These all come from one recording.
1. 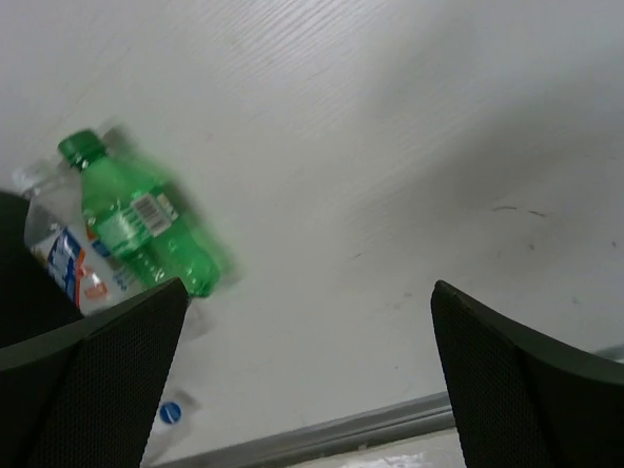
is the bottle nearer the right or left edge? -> left
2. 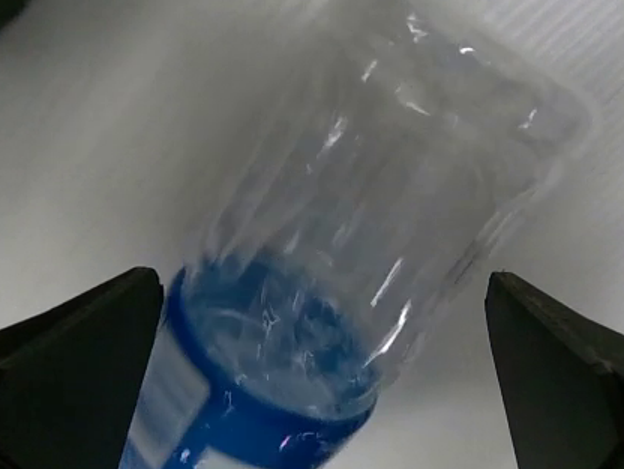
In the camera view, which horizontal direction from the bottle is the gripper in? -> left
